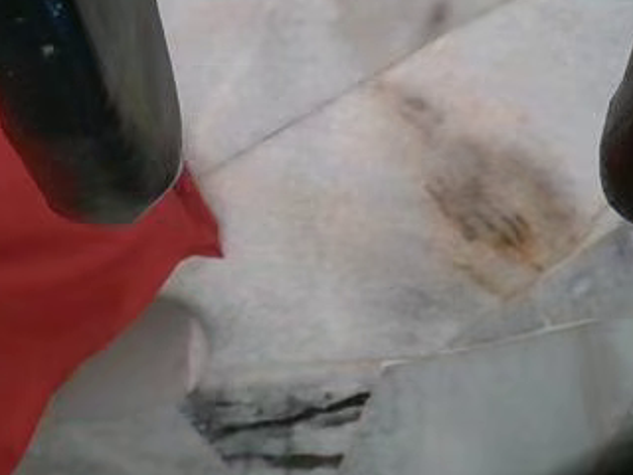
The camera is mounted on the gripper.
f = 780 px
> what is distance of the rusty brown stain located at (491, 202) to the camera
27 inches, roughly.
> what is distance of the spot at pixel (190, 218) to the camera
24 inches, roughly.
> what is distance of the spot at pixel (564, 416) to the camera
33 inches, roughly.
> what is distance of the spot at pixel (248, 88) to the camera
24 inches, roughly.
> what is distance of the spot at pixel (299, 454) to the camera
31 inches, roughly.
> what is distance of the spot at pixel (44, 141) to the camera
3 inches, roughly.
